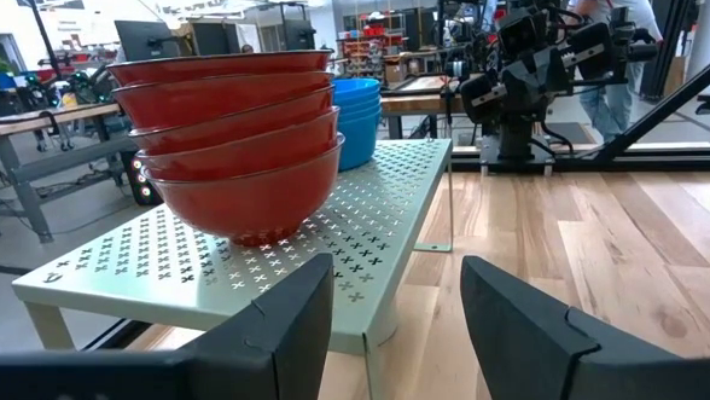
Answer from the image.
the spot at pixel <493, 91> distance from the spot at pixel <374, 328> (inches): 18.3
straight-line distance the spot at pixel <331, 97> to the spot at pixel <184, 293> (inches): 5.2
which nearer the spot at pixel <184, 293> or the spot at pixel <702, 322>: spot at pixel <184, 293>
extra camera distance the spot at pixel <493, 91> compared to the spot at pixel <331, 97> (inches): 12.4
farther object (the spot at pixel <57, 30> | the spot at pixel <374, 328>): spot at pixel <57, 30>
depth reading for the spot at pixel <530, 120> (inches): 26.5
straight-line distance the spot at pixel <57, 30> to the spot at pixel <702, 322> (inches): 192.9
